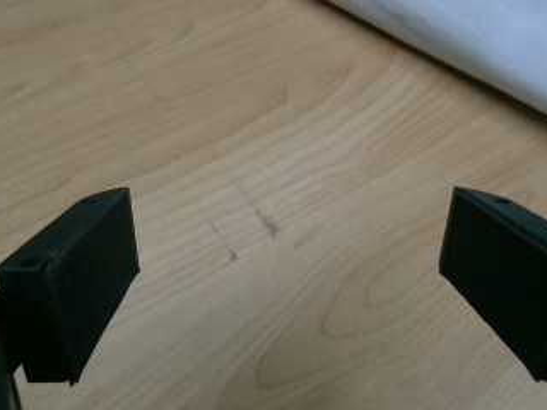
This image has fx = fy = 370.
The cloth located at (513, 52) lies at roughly 209mm from the camera.
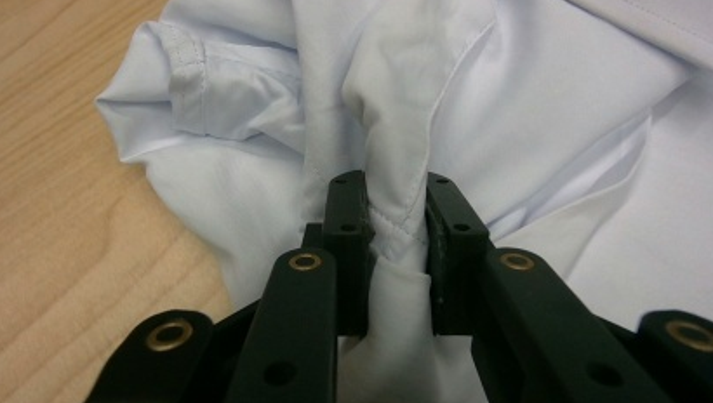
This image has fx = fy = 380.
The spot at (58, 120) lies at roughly 133mm from the camera.
